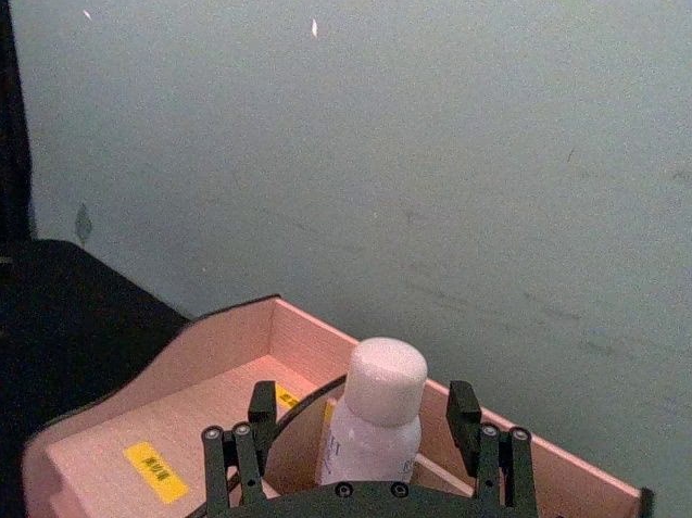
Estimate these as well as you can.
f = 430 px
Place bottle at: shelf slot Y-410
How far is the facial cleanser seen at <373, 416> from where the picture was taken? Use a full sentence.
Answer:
The facial cleanser seen at <373, 416> appears at a camera distance of 0.186 m.
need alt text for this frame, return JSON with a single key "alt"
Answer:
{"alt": "Wrist camera view of a black two-finger gripper over a bottle in an open box beside a wall"}
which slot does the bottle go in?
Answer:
Y-410
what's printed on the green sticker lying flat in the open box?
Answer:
The sticker lying flat in the box is yellow, not green, and its print is too blurry to read.
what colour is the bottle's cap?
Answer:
white
